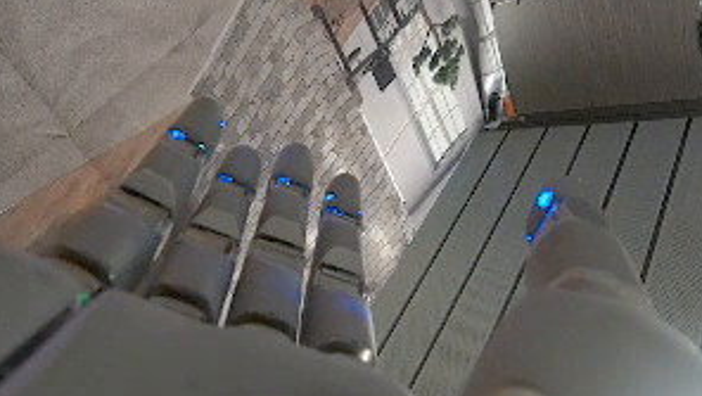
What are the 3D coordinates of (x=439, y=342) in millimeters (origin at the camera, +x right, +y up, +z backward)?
(318, -475, -1859)

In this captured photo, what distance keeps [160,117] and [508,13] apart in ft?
6.507

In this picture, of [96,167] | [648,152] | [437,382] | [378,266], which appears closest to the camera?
[96,167]

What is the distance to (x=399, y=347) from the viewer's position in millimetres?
1917

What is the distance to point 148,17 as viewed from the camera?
0.730 metres

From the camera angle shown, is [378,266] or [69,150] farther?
[378,266]

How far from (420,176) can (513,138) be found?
159.0 cm

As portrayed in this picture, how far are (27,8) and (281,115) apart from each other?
0.384 meters

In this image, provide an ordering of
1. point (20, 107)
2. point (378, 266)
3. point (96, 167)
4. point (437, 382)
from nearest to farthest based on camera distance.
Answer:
point (20, 107) → point (96, 167) → point (378, 266) → point (437, 382)

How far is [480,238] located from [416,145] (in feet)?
3.639

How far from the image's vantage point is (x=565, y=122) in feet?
8.324

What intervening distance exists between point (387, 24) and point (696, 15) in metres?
1.590

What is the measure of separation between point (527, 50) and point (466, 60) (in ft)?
4.241

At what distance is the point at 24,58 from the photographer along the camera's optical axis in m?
0.628

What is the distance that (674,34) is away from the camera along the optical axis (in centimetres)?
208.7

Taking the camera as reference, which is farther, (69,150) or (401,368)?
(401,368)

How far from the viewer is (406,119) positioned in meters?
1.145

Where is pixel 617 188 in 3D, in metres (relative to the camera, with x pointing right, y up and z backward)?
(1.048, 0.035, -2.043)

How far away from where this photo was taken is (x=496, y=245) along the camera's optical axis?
2.099m

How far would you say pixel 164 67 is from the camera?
29.46 inches

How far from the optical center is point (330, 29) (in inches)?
38.38

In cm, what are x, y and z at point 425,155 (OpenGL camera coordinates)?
(17.2, 9.0, -119.6)

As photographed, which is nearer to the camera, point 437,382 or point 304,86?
point 304,86
